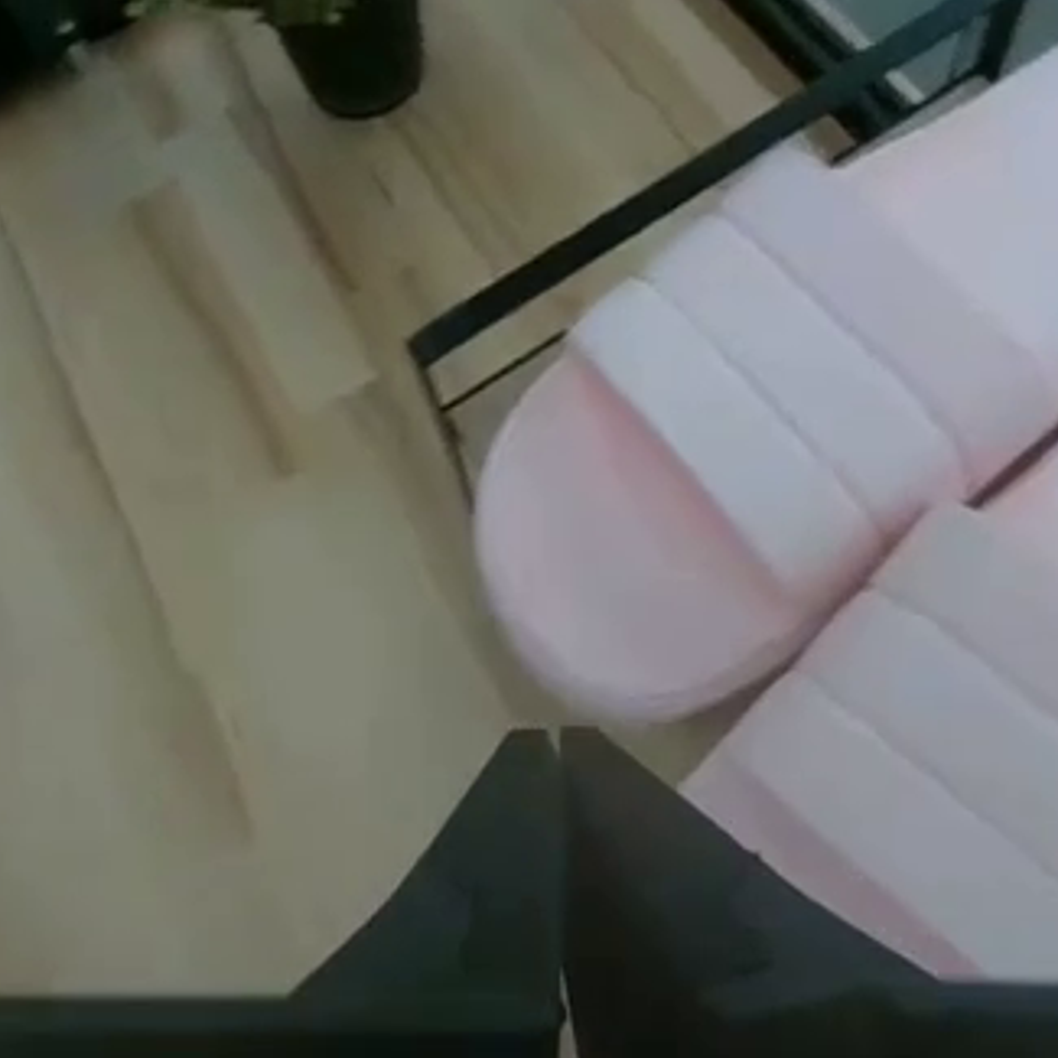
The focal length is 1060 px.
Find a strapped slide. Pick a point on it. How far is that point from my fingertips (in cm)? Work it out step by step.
Where the fingertips would meet: pixel (561, 765), depth ≈ 10.9 cm
Strapped slide: pixel (877, 320), depth ≈ 22.6 cm
Ahead = object depth − fingertip depth = 22.6 − 10.9 = 11.7 cm
Right of the fingertips ≈ 7.9 cm
Down from the fingertips ≈ -7.5 cm
Total distance = √(ahead² + right² + down²) = √(11.7² + 7.9² + (-7.5)²) = 16.0 cm
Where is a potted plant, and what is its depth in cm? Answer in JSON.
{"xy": [343, 73], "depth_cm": 53.1}
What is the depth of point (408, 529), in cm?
45.8
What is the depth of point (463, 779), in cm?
41.2
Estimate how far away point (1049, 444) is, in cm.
23.8
